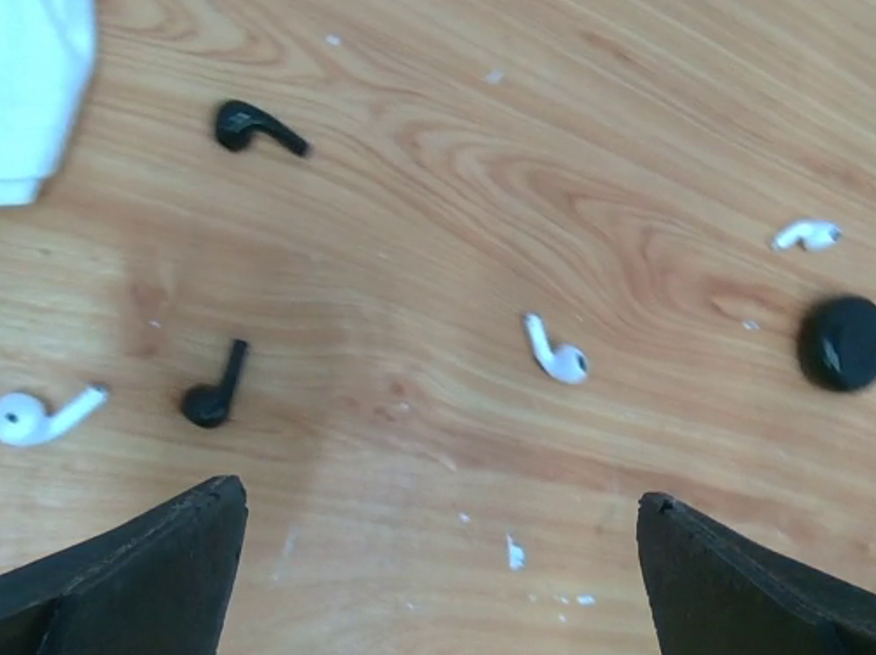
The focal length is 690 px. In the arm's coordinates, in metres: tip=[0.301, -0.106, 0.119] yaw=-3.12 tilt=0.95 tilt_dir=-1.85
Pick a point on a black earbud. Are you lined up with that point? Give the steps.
Black earbud: pixel (240, 119)
Spot straight below the gripper: (324, 471)
Offset right in the image ≈ -0.034 m
Offset up in the image ≈ 0.117 m
Image right, in the arm's axes = (cos(yaw), sin(yaw)) = (cos(-3.12), sin(-3.12)) = (-1.000, -0.022)
Image up, in the arm's axes = (-sin(yaw), cos(yaw)) = (0.022, -1.000)
Move = offset right * image right + offset up * image up = -0.034 * (-1.000, -0.022) + 0.117 * (0.022, -1.000) = (0.037, -0.116) m
Target = tip + move = (0.301, -0.106) + (0.037, -0.116) = (0.338, -0.222) m
Length of the move = sqrt(0.037^2 + (-0.116)^2) = 0.122 m
Lined up (within 0.02 m)? 0.122 >= 0.02, so no
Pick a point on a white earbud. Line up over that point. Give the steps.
White earbud: pixel (21, 421)
Spot straight below the gripper: (324, 471)
Offset right in the image ≈ -0.096 m
Offset up in the image ≈ 0.015 m
Image right, in the arm's axes = (cos(yaw), sin(yaw)) = (cos(-3.12), sin(-3.12)) = (-1.000, -0.022)
Image up, in the arm's axes = (-sin(yaw), cos(yaw)) = (0.022, -1.000)
Move = offset right * image right + offset up * image up = -0.096 * (-1.000, -0.022) + 0.015 * (0.022, -1.000) = (0.096, -0.013) m
Target = tip + move = (0.301, -0.106) + (0.096, -0.013) = (0.397, -0.119) m
Length of the move = sqrt(0.096^2 + (-0.013)^2) = 0.097 m
Lined up already (within 0.02 m)? 0.097 >= 0.02, so no
